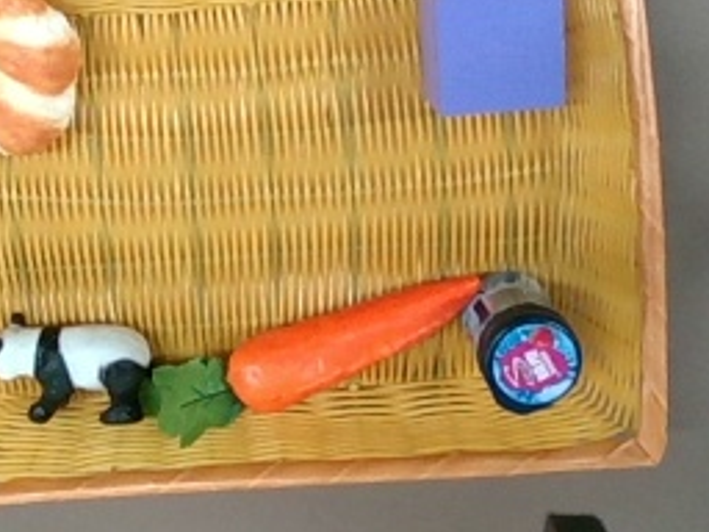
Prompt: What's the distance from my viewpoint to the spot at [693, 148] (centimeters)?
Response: 59.6 cm

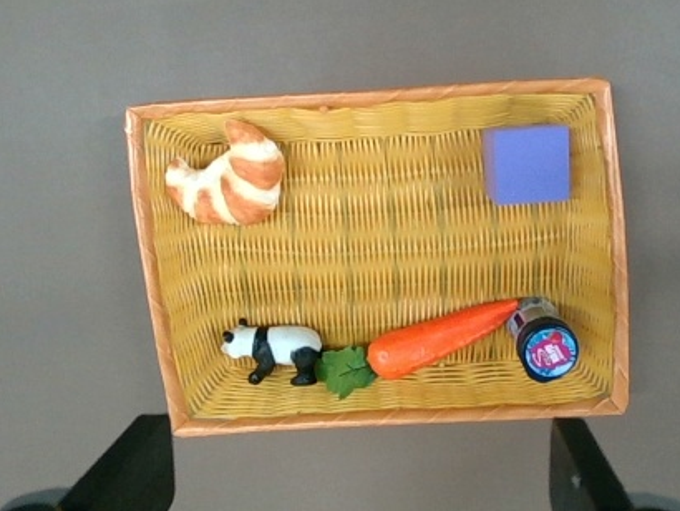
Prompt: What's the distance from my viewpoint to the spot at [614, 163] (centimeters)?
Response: 49.8 cm

